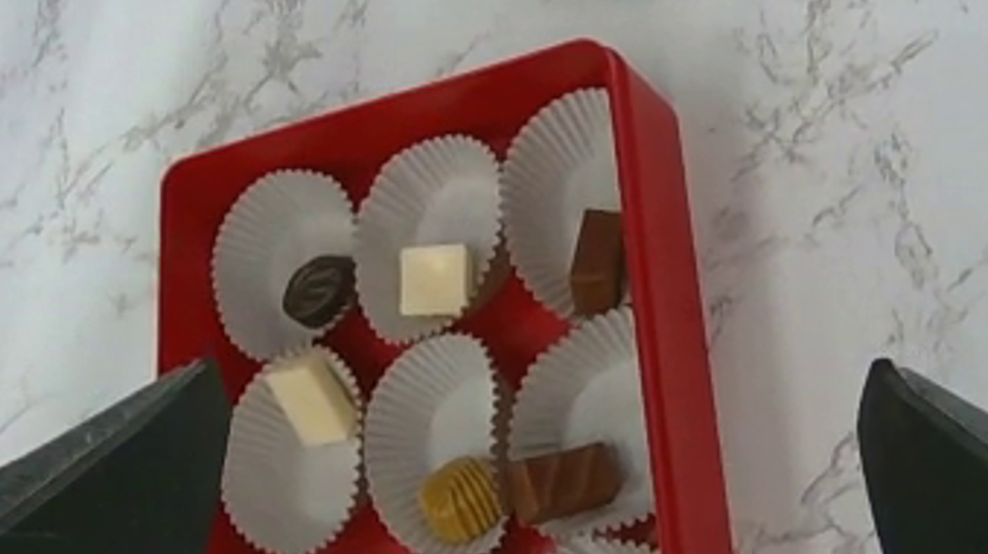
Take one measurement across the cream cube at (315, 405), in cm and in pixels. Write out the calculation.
True size ≈ 3.7 cm
Endpoints: (289, 360), (336, 440)
Size in pixels = √((336 − 289)² + (440 − 360)²) = 93 px
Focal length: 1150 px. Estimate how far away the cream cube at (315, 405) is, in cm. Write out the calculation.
Distance from the camera = focal length × true size / size in pixels = 1150 × 3.7 / 93 = 45.8 cm
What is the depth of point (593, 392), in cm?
41.1
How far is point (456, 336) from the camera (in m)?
0.42
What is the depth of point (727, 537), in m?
0.38
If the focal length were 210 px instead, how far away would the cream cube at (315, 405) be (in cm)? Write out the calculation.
Distance from the camera = focal length × true size / size in pixels = 210 × 3.7 / 93 = 8.4 cm
